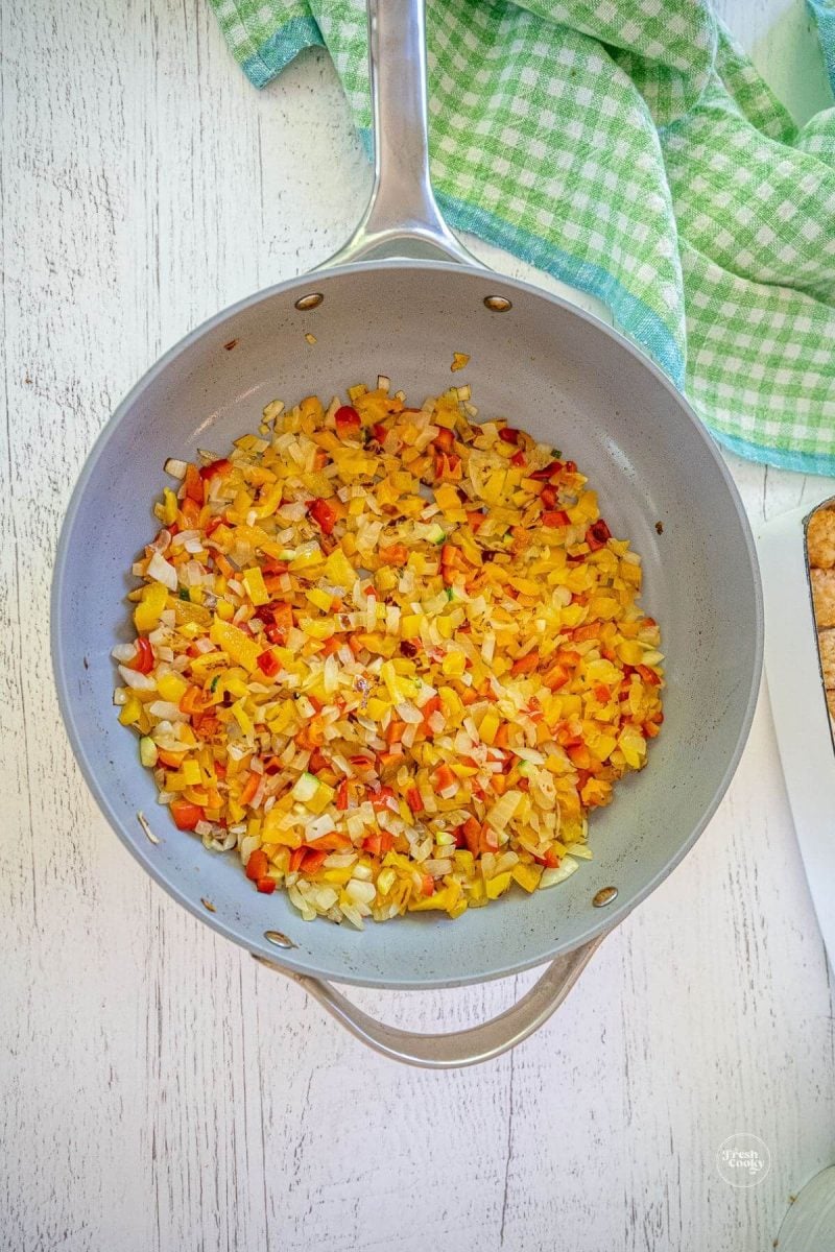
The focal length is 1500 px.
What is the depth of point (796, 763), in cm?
65.7
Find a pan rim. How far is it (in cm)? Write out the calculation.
Pixel: (231, 924)
Endpoints: (351, 268), (426, 989)
Size in pixels = sqrt((426 - 351)^2 + (989 - 268)^2) = 725 px
Physical size: about 27.1 cm
Depth = focal length * physical size / size in pixels = 1500 * 27.1 / 725 = 56.1 cm
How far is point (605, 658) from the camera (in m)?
0.625
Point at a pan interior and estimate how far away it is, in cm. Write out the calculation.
Pixel: (533, 396)
Endpoints: (228, 312), (653, 883)
Size in pixels = sqrt((653 - 228)^2 + (883 - 312)^2) = 712 px
Physical size: about 29.1 cm
Depth = focal length * physical size / size in pixels = 1500 * 29.1 / 712 = 61.3 cm
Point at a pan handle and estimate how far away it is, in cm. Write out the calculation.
Pixel: (458, 1040)
Endpoints: (261, 963), (561, 1003)
Size in pixels = sqrt((561 - 261)^2 + (1003 - 963)^2) = 303 px
Physical size: about 11.7 cm
Depth = focal length * physical size / size in pixels = 1500 * 11.7 / 303 = 57.9 cm
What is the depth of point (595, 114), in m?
0.646
